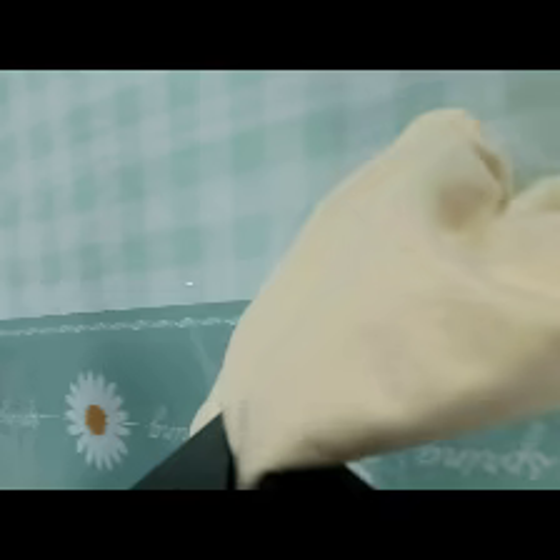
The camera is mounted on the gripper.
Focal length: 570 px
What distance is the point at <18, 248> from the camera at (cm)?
Somewhere near 77.3 cm.
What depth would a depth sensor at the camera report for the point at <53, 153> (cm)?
Roughly 70.8 cm.
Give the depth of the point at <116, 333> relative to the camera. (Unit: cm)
Maybe 67.7 cm.
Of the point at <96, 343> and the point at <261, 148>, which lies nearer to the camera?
It's the point at <261, 148>.
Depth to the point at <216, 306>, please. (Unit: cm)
It's about 57.9 cm away.
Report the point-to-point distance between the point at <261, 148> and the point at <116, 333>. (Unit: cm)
That's roughly 28.5 cm.
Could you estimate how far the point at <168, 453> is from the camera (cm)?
The depth is 64.5 cm.
